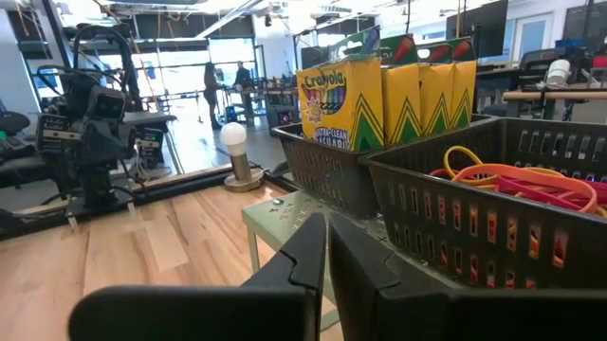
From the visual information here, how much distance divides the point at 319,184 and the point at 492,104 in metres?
3.85

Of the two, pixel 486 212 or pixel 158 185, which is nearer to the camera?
pixel 486 212

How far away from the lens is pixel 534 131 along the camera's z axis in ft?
0.72

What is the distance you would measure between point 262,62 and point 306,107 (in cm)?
464.3

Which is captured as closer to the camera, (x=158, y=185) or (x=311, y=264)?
(x=311, y=264)

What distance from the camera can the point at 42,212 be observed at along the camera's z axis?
662 mm

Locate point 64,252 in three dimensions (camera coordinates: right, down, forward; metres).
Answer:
(-0.394, 0.133, 0.507)

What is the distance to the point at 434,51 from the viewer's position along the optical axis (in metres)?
0.23

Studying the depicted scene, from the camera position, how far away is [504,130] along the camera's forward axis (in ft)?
0.77

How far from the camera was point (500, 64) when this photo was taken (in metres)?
3.26

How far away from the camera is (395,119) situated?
205mm

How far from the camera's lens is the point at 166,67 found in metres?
4.12

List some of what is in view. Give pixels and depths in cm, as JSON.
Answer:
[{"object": "crayon tray", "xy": [327, 170], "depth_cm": 21.7}]

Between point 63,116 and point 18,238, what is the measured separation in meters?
0.27

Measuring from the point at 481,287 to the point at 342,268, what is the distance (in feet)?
0.30

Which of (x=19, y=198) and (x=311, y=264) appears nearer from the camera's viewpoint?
(x=311, y=264)

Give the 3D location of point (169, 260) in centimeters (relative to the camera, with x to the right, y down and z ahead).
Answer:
(-19.7, 13.2, 45.7)

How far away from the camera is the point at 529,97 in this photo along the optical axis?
7.880 ft
